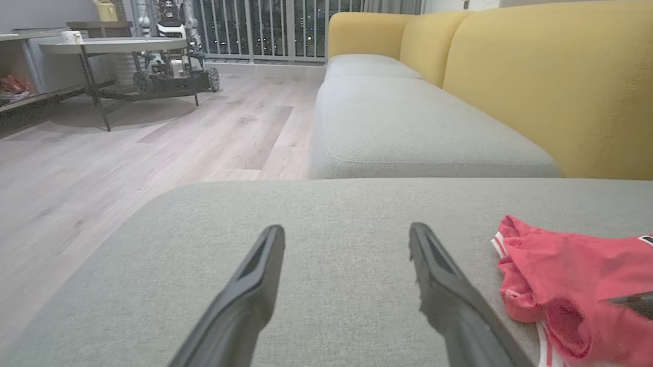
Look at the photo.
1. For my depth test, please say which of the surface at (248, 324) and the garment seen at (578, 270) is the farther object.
the garment seen at (578, 270)
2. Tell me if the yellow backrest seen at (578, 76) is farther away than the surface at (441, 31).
nope
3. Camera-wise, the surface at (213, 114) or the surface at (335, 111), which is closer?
the surface at (335, 111)
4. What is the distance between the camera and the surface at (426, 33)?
6.4 ft
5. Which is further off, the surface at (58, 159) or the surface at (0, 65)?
the surface at (0, 65)
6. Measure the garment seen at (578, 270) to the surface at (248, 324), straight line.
0.9 ft
